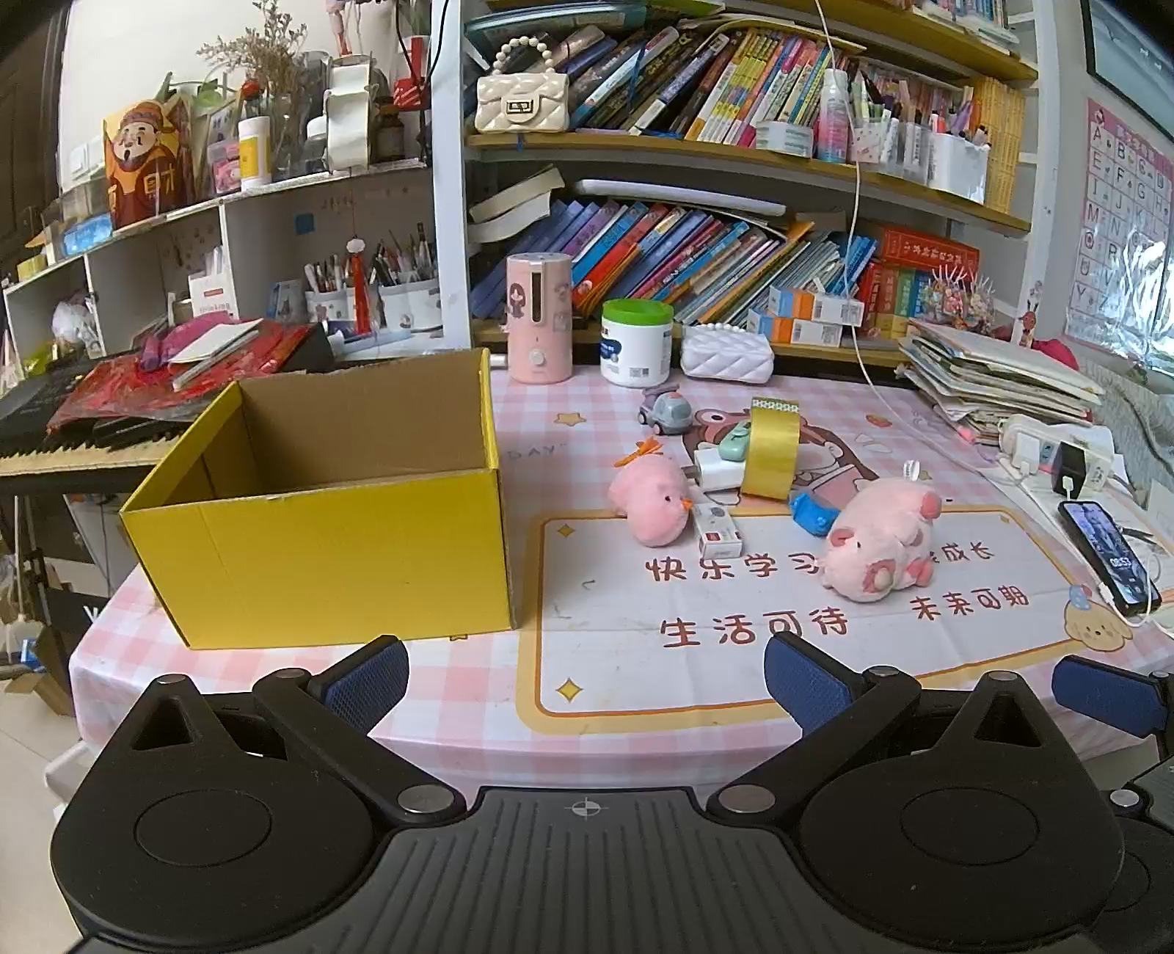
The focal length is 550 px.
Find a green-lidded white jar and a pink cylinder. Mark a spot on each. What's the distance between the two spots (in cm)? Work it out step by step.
Green-lidded white jar: pixel (637, 326), depth ≈ 64.9 cm
Pink cylinder: pixel (536, 276), depth ≈ 61.9 cm
Difference in the image plane ≈ 13.6 cm
Depth difference = 64.9 − 61.9 = 3.0 cm
Straight-line distance = √(difference in the image plane² + depth difference²) = √(13.6² + 3.0²) = 13.9 cm
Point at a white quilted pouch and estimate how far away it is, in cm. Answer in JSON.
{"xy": [723, 352], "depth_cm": 69.3}
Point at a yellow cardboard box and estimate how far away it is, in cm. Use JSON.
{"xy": [320, 508], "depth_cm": 26.9}
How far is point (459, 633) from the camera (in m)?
0.34
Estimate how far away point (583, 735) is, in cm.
28.3
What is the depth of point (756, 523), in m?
0.45
